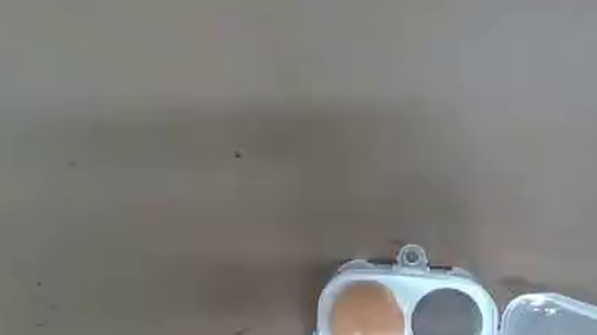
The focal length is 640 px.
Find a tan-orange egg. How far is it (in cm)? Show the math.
Location: (368, 321)
Endpoints: (330, 322), (404, 322)
Size in the image = 404 - 330 = 74 px
Real size ≈ 4.1 cm
Distance from the camera = focal length * real size / size in the image = 640 * 4.1 / 74 = 35.5 cm
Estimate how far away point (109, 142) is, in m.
0.39
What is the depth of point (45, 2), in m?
0.38
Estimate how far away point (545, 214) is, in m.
0.38
